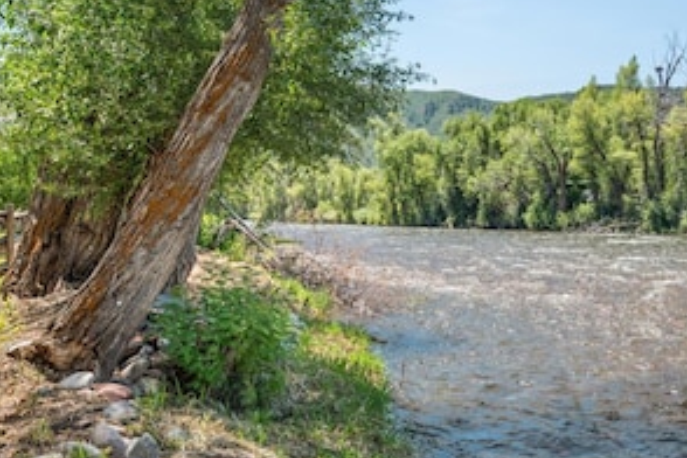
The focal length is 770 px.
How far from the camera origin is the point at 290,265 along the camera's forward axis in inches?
744

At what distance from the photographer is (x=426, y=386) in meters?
10.3

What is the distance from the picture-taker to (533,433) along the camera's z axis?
8.02 meters

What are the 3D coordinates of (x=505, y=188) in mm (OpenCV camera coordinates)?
(14855, -3711, 68125)

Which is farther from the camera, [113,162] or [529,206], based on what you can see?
[529,206]

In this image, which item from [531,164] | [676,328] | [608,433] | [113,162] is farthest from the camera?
[531,164]

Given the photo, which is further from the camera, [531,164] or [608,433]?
[531,164]

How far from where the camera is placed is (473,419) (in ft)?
28.5

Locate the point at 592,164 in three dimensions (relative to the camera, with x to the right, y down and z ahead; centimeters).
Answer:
(2013, -518, 5946)

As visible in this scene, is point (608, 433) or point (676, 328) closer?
point (608, 433)

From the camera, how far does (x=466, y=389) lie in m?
10.0

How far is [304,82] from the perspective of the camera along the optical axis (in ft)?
34.1

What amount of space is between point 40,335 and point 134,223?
1309 mm

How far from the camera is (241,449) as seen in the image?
5.64 metres

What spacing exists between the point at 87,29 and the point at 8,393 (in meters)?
3.95

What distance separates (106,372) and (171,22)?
411cm

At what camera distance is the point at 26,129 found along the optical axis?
29.3 feet

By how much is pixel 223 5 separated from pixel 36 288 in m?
4.41

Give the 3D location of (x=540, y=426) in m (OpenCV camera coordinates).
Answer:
(2.18, 2.18, 8.25)

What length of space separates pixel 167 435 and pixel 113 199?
4993 mm

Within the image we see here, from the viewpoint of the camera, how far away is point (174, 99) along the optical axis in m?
8.98

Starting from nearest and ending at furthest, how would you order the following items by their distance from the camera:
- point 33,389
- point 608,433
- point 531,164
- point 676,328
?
point 33,389 < point 608,433 < point 676,328 < point 531,164

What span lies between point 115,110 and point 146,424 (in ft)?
13.1
